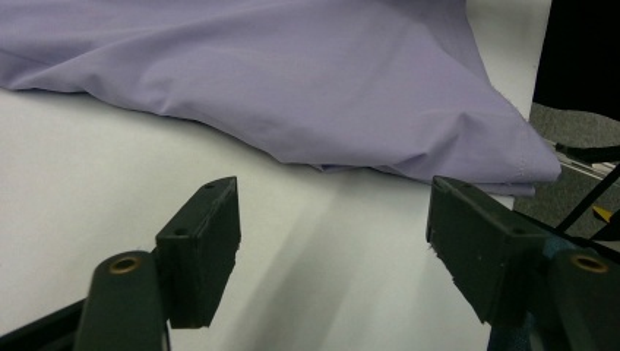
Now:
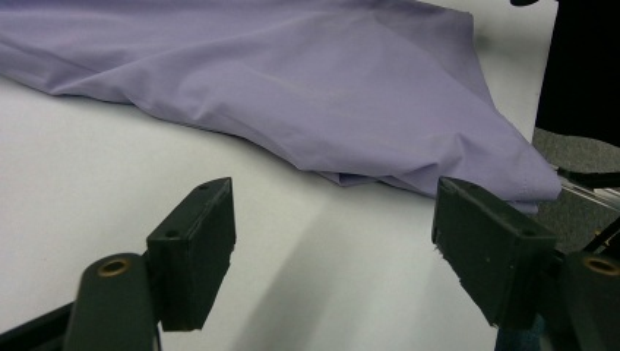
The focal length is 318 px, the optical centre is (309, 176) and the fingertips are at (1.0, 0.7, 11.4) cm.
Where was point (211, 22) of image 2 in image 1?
[179, 6]
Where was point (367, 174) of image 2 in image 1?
[353, 164]
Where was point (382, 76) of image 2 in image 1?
[369, 53]
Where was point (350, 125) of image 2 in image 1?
[333, 108]
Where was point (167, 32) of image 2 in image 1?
[130, 19]
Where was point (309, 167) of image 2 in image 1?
[291, 160]
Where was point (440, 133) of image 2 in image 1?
[432, 114]
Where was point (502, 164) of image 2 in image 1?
[498, 145]
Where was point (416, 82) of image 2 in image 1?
[405, 57]
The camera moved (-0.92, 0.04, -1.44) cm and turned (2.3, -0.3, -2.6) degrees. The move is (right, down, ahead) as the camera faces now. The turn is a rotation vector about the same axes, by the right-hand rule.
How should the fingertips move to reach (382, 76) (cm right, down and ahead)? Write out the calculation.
Same point in image 1: (369, 53)
Lens distortion: small
Without the rotation = (369, 53) rotated by (-2.3, 0.3, 2.6) degrees = (375, 70)
Disparity in x = 375 − 382 = -7 px, too small to triangulate
Depth by eye ≈ 23.8 cm
Right of the camera = (x − centre x) × depth ÷ focal length = (382 − 309) × 23.8 ÷ 318 = 5.5 cm
Down from the camera = (y − centre y) × depth ÷ focal length = (76 − 176) × 23.8 ÷ 318 = -7.5 cm
Offset = (right, down, depth) − fingertips = (5.5, -7.5, 23.8) − (1.0, 0.7, 11.4) = (4.5, -8.2, 12.4) cm
Between the fingers? no
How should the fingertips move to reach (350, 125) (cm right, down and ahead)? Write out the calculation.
Same point in image 1: (333, 108)
Lens distortion: small
Without the rotation = (333, 108) rotated by (-2.3, 0.3, 2.6) degrees = (337, 122)
Disparity in x = 337 − 350 = -13 px
Pixels from centre = 337 − 309 = 28 px
Depth = (focal length × move right − pixels from centre × move ahead) ÷ disparity = (318 × (-0.92) − 28 × (-1.44)) ÷ (-13) = (-292.56 − (-40.32)) ÷ (-13) = -252.24 ÷ (-13) = 19.4 cm
Right of the camera = (x − centre x) × depth ÷ focal length = (350 − 309) × 19.4 ÷ 318 = 2.5 cm
Down from the camera = (y − centre y) × depth ÷ focal length = (125 − 176) × 19.4 ÷ 318 = -3.1 cm
Offset = (right, down, depth) − fingertips = (2.5, -3.1, 19.4) − (1.0, 0.7, 11.4) = (1.5, -3.8, 8.0) cm
Between the fingers? no
